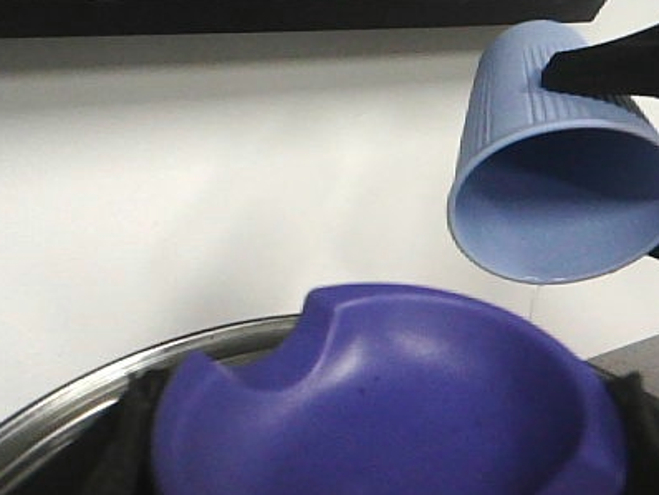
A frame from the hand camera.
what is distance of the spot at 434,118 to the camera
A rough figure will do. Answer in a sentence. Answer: From the viewpoint of this photo, the spot at 434,118 is 54 cm away.
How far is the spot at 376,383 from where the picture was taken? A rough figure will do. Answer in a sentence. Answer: From the lens, the spot at 376,383 is about 11 cm away.
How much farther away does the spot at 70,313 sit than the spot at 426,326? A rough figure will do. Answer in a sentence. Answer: The spot at 70,313 sits deeper in the scene than the spot at 426,326, by 34 cm.
